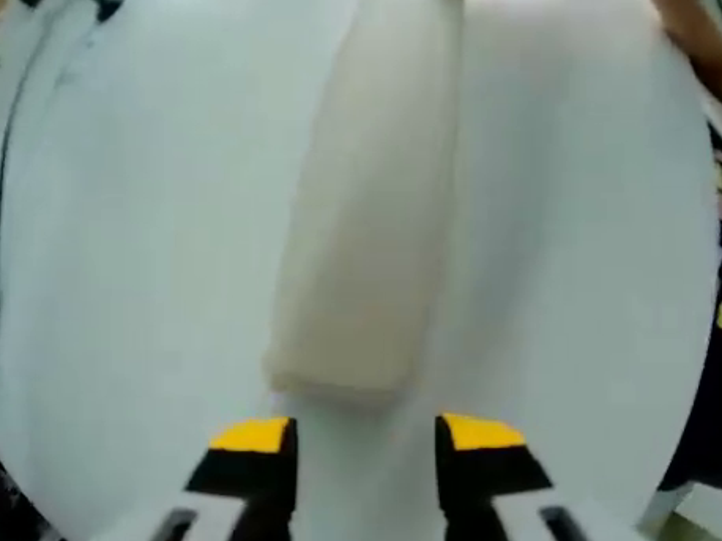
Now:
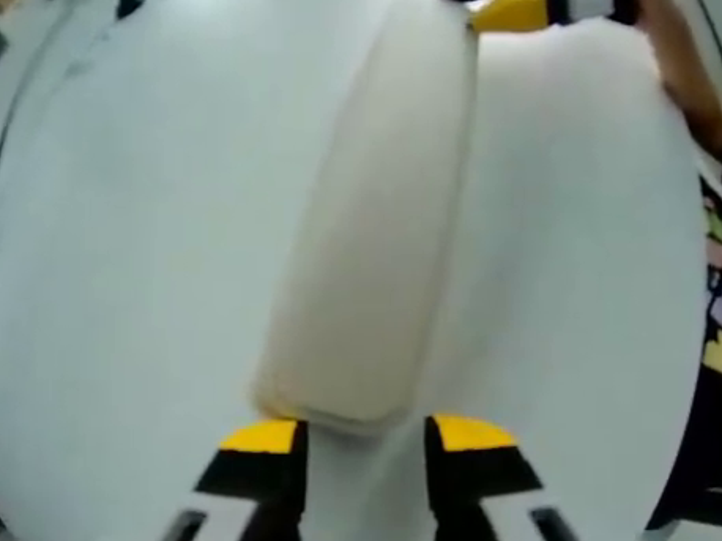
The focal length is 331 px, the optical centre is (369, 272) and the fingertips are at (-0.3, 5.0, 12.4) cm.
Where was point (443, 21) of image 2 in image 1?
out of view
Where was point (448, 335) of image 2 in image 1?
[449, 307]
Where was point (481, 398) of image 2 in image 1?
[485, 371]
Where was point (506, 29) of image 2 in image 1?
out of view
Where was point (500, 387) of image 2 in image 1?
[504, 360]
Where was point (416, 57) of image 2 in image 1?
[391, 24]
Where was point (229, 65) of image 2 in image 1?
[212, 55]
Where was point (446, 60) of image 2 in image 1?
[426, 25]
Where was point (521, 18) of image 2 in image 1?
out of view
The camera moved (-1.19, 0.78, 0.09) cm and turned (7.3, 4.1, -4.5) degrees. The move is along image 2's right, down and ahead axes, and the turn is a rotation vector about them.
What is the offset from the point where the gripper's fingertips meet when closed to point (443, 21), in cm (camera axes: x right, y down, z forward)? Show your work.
Match in image 1: out of view, so can't triangulate
Depth ≈ 14.4 cm
Right of the camera ≈ 4.2 cm
Down from the camera ≈ -14.2 cm
Offset = (right, down, depth) − fingertips = (4.2, -14.2, 14.4) − (-0.3, 5.0, 12.4) = (4.5, -19.2, 2.0) cm
Between the fingers? no
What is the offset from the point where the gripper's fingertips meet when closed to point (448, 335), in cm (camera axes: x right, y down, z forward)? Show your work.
Match in image 1: (449, 307)
Lens distortion: small
Corrected for the turn = (449, 307) rotated by (-7.3, -4.1, 4.5) degrees = (421, 355)
Shift in x = 421 − 448 = -27 px
Pixels from centre = 421 − 369 = 52 px
Depth = (focal length × move right − pixels from centre × move ahead) ÷ shift = (331 × (-1.19) − 52 × 0.09) ÷ (-27) = (-393.89 − 4.68) ÷ (-27) = -398.57 ÷ (-27) = 14.8 cm
Right of the camera = (x − centre x) × depth ÷ focal length = (448 − 369) × 14.8 ÷ 331 = 3.5 cm
Down from the camera = (y − centre y) × depth ÷ focal length = (335 − 272) × 14.8 ÷ 331 = 2.8 cm
Offset = (right, down, depth) − fingertips = (3.5, 2.8, 14.8) − (-0.3, 5.0, 12.4) = (3.8, -2.2, 2.4) cm
Between the fingers? no
